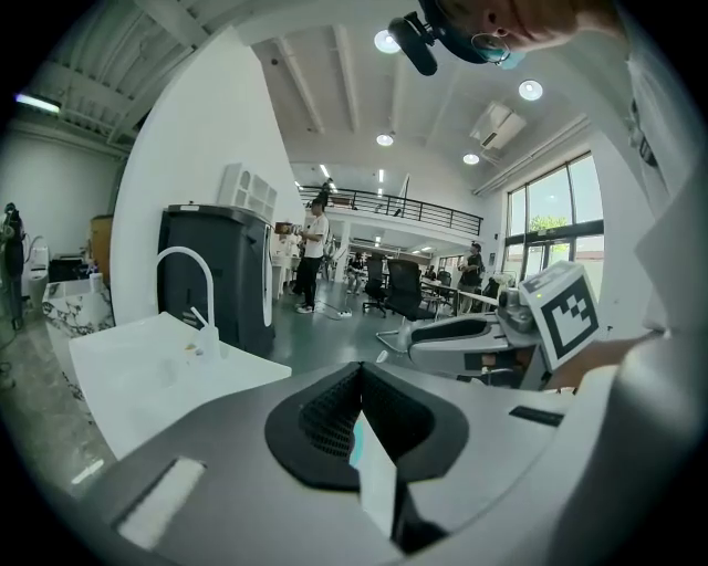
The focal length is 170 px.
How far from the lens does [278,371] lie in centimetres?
43.6

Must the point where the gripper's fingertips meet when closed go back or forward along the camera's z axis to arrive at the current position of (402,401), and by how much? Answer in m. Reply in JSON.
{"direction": "back", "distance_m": 0.042}

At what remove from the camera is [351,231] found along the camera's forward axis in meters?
6.140

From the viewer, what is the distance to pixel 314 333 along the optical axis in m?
1.790

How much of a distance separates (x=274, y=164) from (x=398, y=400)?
3.557 metres

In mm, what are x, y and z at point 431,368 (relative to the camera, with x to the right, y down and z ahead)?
(73, 83, 142)

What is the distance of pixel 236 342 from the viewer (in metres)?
0.768

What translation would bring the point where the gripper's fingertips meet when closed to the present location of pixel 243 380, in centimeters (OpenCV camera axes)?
(-31.5, 21.8, 25.7)

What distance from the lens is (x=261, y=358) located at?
46.5 centimetres

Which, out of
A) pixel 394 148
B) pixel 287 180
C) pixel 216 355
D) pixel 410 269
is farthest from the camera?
pixel 394 148

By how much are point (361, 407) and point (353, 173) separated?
715.6 centimetres

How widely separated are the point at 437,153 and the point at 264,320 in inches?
287.32

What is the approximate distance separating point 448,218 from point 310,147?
5.782 metres

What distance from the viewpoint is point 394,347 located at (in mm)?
1726

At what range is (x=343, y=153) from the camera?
17.010ft

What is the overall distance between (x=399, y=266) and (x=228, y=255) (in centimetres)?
150.2

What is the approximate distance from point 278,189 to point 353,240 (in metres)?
3.817

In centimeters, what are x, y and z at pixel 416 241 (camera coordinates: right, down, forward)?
(228.2, -154.2, 602.3)

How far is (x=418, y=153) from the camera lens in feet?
16.353

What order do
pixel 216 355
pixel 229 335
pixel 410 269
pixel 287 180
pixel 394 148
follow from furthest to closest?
pixel 394 148 → pixel 287 180 → pixel 410 269 → pixel 229 335 → pixel 216 355

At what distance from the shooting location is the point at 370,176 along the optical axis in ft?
18.944

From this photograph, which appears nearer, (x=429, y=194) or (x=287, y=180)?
(x=287, y=180)

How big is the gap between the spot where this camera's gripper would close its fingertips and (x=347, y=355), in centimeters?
151.5

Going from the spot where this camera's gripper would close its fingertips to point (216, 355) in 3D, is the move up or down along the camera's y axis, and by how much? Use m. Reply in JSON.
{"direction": "down", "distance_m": 0.176}

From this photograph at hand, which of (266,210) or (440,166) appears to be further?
(440,166)

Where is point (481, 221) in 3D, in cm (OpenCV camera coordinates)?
(486.6, -235.3, 537.9)

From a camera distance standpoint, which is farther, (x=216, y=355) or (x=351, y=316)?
(x=351, y=316)
